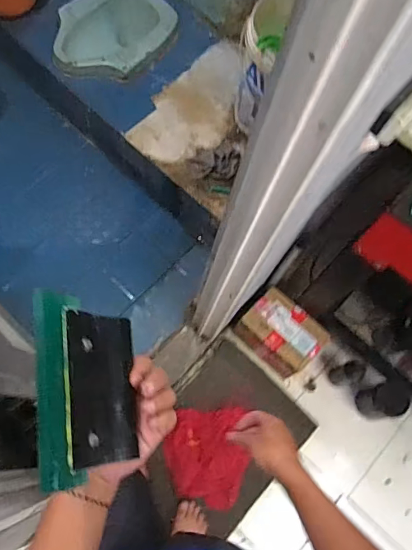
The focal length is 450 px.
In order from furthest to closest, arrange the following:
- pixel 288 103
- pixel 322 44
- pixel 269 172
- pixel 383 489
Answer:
pixel 383 489 > pixel 269 172 > pixel 288 103 > pixel 322 44

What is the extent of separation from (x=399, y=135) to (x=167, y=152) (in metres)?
1.019

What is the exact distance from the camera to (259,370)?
1583 mm

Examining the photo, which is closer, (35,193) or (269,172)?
(269,172)

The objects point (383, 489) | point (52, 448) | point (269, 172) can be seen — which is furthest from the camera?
point (383, 489)

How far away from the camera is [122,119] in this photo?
5.550 feet

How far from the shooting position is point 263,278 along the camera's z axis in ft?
4.882

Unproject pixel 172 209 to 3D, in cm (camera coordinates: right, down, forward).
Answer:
(-13.6, -24.2, 170.1)

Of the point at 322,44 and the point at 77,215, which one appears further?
the point at 77,215

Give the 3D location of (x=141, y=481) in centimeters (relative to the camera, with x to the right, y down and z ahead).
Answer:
(-20.6, 64.7, 133.9)

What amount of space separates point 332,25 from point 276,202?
303 millimetres

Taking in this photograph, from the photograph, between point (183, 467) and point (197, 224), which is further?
point (197, 224)

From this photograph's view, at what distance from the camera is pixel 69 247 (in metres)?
1.719

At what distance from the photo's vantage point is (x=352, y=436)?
1543mm

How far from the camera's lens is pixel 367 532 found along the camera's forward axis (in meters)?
1.475

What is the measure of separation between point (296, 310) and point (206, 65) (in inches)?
41.22

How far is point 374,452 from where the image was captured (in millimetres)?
1524

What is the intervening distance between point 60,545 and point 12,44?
2049 mm

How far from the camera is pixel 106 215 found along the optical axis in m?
1.745

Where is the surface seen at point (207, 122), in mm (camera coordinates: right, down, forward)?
(-8, -549, 1672)

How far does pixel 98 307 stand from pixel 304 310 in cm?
74.9

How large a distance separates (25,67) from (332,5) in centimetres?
174.2

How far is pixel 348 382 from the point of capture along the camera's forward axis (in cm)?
157.0
